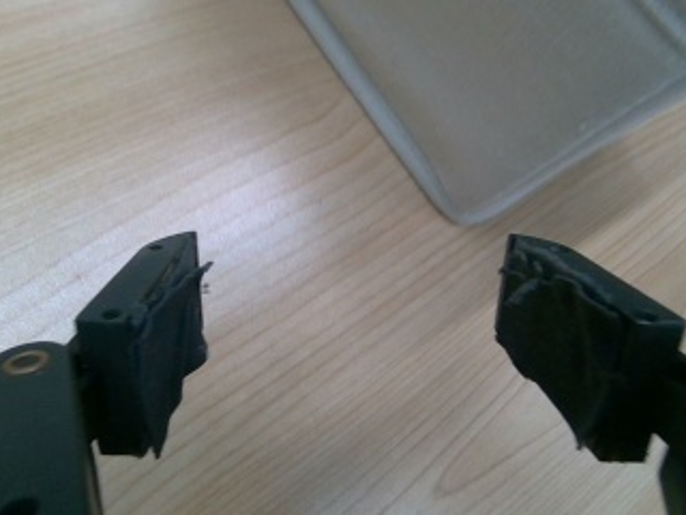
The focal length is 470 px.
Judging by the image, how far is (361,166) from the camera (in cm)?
17.1

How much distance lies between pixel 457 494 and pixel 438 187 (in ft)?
0.34

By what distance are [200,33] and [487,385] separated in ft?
0.53

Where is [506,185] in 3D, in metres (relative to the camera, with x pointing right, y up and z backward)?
(0.049, 0.021, -0.143)

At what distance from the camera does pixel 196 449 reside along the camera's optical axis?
13.2 centimetres

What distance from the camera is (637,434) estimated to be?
7.7cm

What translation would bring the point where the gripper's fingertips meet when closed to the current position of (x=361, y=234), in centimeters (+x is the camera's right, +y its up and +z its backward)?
(0.6, 1.0, -5.2)

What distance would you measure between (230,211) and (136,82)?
5.6cm

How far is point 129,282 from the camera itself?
7.7cm

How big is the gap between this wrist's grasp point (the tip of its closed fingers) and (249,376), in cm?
5.4

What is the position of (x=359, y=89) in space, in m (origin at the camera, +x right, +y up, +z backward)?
(0.006, 0.062, -0.173)

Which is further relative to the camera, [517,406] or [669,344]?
[517,406]

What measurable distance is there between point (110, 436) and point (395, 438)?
0.10 metres

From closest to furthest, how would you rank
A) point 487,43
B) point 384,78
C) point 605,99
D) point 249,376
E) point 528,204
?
point 605,99, point 487,43, point 249,376, point 384,78, point 528,204

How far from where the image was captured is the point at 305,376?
146 millimetres

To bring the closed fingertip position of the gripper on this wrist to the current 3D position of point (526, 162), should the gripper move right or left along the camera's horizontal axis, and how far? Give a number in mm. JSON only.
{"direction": "right", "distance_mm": 49}

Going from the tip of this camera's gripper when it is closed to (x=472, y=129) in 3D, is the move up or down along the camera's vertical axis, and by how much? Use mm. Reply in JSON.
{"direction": "up", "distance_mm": 40}

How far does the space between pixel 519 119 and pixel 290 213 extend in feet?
0.25

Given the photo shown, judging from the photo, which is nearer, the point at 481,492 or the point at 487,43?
the point at 487,43

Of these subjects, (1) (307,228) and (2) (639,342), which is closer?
(2) (639,342)

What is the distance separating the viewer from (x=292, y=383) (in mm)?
145

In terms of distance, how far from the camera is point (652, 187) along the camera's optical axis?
0.687ft

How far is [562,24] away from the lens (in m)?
0.10

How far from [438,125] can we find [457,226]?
0.04m

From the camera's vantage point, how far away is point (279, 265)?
153mm

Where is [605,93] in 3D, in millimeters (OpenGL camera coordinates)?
(52, 33, -97)

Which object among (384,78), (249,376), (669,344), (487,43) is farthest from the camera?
(384,78)
